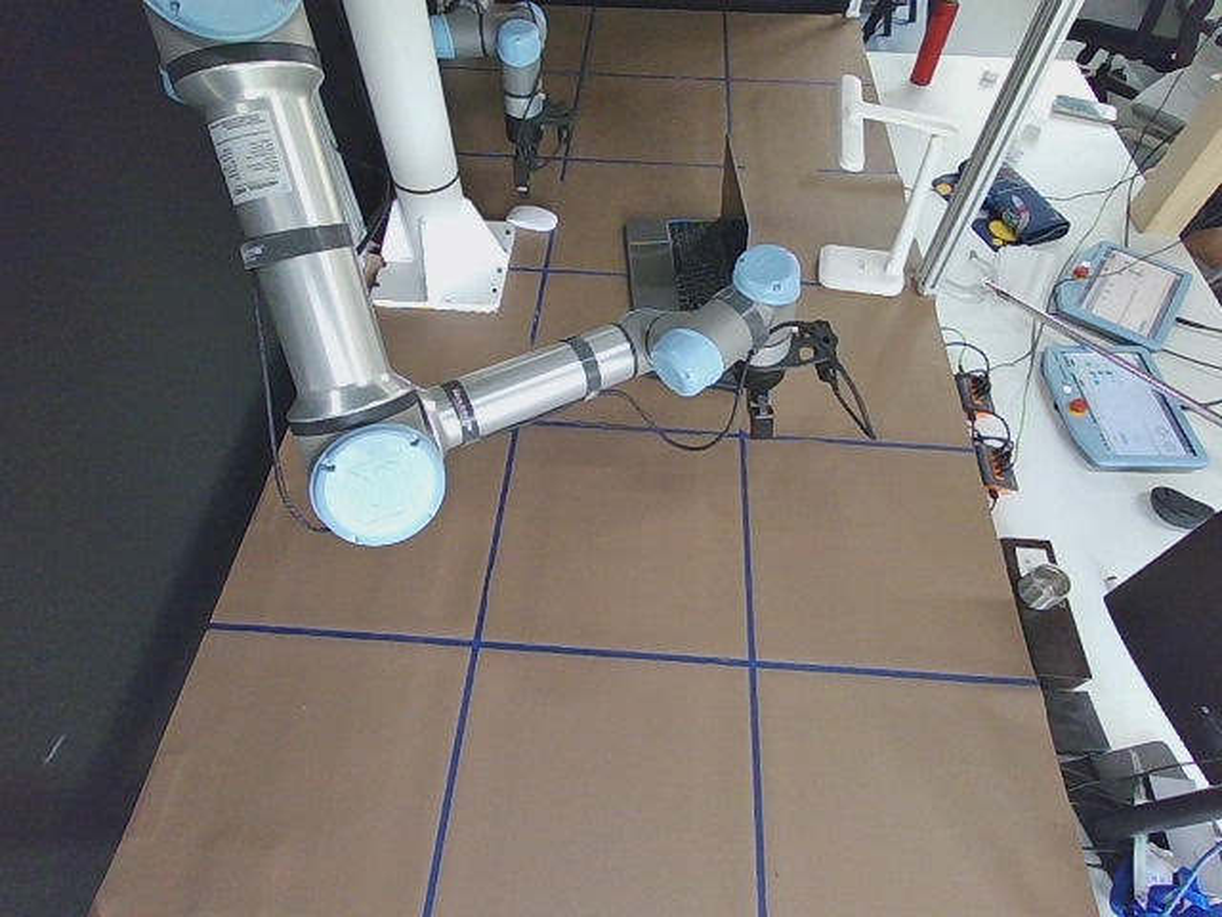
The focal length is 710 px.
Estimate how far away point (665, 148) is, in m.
1.741
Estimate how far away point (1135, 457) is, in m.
1.298
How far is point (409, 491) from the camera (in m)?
0.638
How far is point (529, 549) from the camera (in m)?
1.113
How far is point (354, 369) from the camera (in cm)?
62.2
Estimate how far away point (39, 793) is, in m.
0.864
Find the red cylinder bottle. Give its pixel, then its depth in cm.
(938, 29), 200.9 cm
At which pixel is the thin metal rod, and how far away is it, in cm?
(1066, 325), 150.8 cm
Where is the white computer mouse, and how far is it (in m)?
(537, 218), 1.547 m
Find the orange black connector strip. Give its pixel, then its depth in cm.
(997, 461), 128.3 cm
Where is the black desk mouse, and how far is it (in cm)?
(1171, 505), 124.9 cm
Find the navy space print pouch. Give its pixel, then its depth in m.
(1009, 214), 1.719 m
